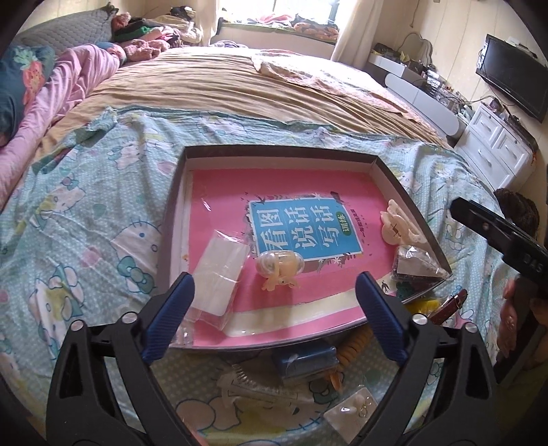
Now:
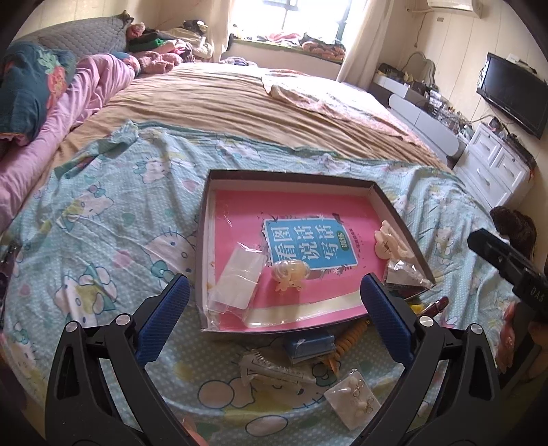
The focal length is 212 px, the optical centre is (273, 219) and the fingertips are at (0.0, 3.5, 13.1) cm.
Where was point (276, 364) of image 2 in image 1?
[263, 384]
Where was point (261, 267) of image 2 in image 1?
[243, 259]
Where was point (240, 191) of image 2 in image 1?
[221, 170]
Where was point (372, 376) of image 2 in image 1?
[381, 386]
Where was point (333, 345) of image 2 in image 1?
[334, 359]
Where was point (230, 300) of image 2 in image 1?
[204, 303]
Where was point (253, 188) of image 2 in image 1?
[237, 166]
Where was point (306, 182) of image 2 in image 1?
[298, 156]
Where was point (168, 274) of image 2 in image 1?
[136, 273]
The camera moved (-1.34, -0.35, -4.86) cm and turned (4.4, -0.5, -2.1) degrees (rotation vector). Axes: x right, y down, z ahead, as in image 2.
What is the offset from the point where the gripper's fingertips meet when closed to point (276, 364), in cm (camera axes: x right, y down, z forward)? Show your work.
Match in image 1: (263, 384)
Lens distortion: too large to triangulate
Depth ≈ 15.4 cm
Right of the camera ≈ 0.3 cm
Down from the camera ≈ 12.7 cm
From the fingertips = (right, down, depth) - fingertips = (0.3, 12.7, 15.4) - (0.0, 3.5, 13.1) = (0.3, 9.2, 2.3) cm
Between the fingers? no
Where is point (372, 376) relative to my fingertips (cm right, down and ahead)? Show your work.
Match in image 1: (381, 386)
Lens distortion: too large to triangulate
Depth ≈ 16.7 cm
Right of the camera ≈ 11.0 cm
Down from the camera ≈ 17.4 cm
From the fingertips = (right, down, depth) - fingertips = (11.0, 17.4, 16.7) - (0.0, 3.5, 13.1) = (11.0, 13.9, 3.6) cm
Between the fingers? no
